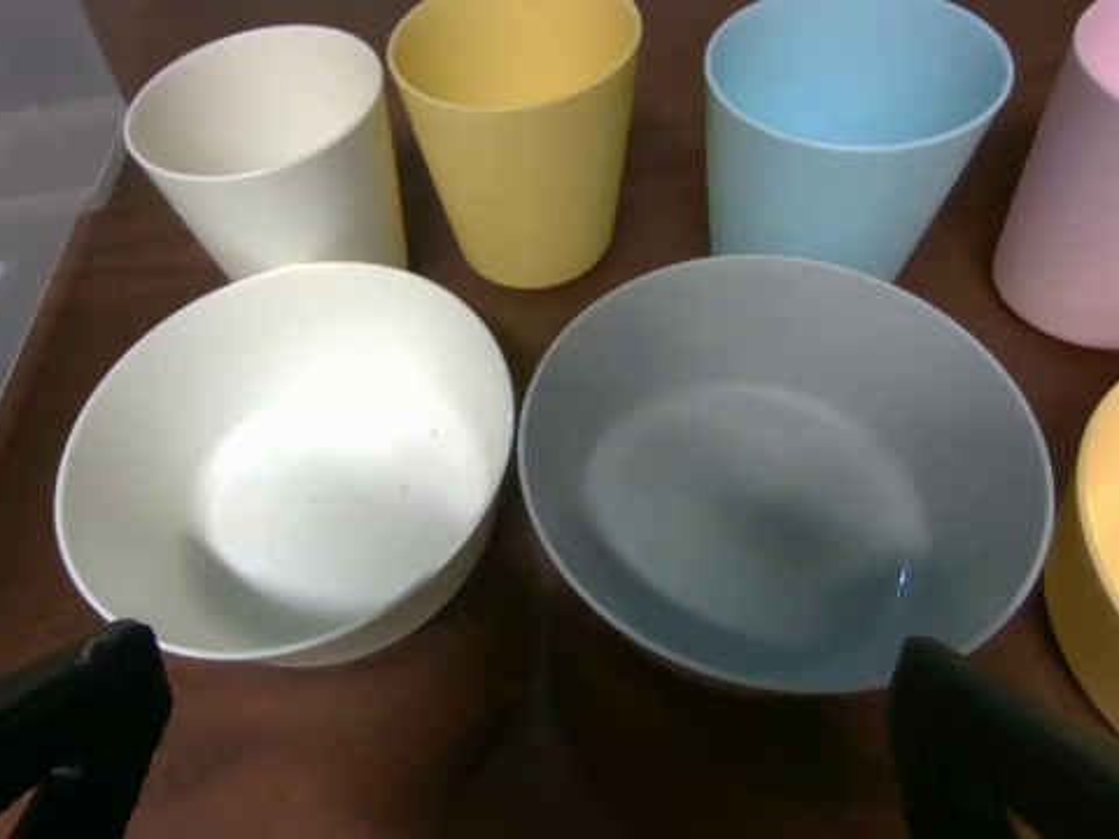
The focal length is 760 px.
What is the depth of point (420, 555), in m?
0.221
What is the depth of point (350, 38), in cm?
23.2
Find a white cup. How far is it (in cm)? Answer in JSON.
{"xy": [255, 124], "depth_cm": 25.4}
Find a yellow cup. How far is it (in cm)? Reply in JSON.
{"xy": [514, 68], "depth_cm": 26.4}
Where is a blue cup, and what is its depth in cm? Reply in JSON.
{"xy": [861, 85], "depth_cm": 23.2}
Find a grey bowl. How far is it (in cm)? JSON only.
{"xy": [784, 457], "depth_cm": 22.6}
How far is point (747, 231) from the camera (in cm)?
22.2
